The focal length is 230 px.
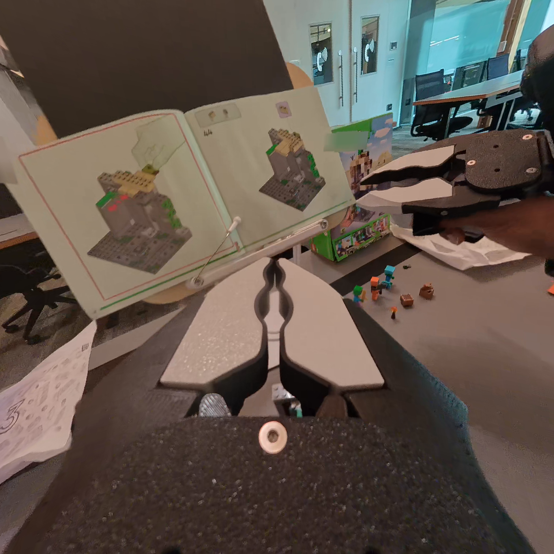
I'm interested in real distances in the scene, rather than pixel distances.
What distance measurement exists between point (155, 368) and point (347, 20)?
6189 mm

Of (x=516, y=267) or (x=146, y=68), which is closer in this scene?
(x=146, y=68)

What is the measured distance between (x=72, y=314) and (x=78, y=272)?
216.9 centimetres

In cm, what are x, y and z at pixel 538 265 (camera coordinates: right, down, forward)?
(47.9, -2.2, 42.6)

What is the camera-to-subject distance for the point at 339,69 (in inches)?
174.72

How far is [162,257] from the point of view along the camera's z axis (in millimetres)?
264

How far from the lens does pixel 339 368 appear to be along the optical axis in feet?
0.22

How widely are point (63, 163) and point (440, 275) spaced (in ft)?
1.92

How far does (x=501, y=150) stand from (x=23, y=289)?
7.976 ft

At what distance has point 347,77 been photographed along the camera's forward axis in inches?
179.84

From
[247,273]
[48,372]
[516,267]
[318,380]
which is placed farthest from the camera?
[516,267]

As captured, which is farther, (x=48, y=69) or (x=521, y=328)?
(x=521, y=328)

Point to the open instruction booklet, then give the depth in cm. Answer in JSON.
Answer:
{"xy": [185, 192], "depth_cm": 26.4}

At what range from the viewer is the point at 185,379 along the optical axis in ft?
0.21

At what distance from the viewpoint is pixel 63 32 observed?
0.23 m

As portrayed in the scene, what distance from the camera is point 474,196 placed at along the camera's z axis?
20.2 cm

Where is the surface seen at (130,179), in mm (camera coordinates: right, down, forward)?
(-156, -104, 247)

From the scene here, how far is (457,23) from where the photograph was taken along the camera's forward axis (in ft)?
14.18
